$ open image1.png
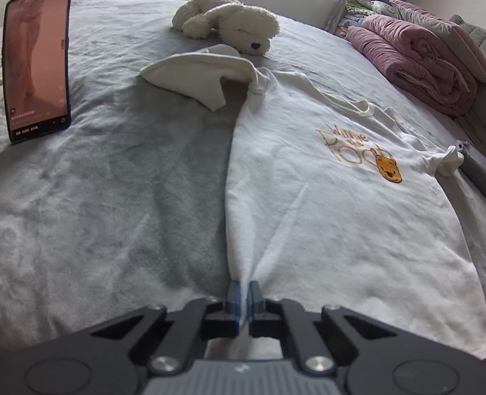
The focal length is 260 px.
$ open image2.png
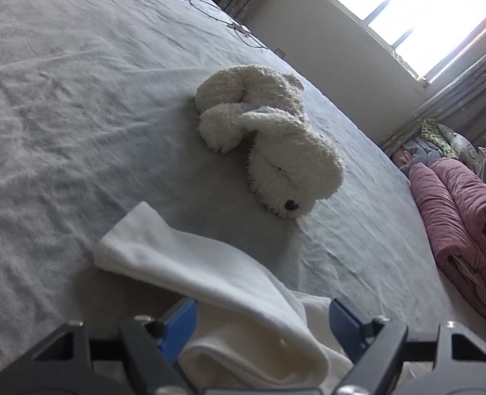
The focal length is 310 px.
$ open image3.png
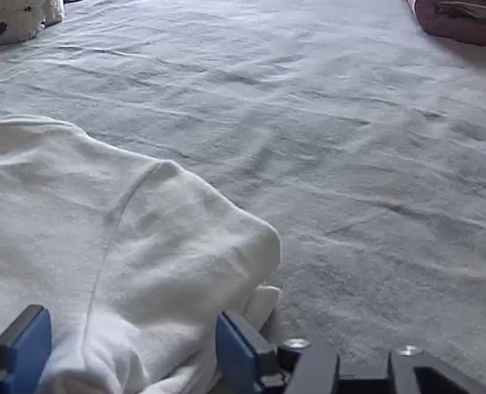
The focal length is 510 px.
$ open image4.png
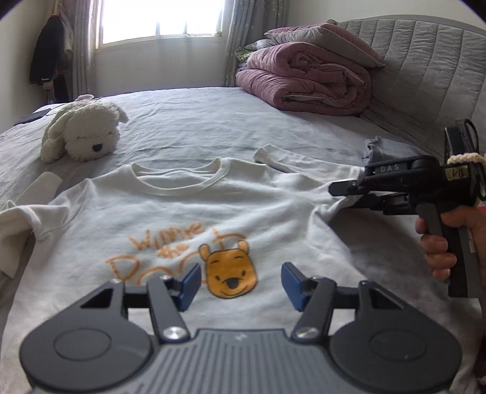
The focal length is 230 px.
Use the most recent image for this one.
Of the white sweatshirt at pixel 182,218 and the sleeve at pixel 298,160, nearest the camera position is the white sweatshirt.
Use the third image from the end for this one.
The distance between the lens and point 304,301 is 0.305 m.
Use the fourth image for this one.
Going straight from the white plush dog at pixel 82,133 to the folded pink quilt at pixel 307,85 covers 0.817 m.
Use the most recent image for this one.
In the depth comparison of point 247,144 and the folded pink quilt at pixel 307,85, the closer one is point 247,144.
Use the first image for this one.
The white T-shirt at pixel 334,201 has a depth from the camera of 0.248 m.
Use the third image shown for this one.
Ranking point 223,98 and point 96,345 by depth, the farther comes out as point 223,98.
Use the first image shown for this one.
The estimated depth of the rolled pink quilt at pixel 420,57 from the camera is 0.804 m.
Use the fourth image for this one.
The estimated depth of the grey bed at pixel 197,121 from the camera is 0.593 m.
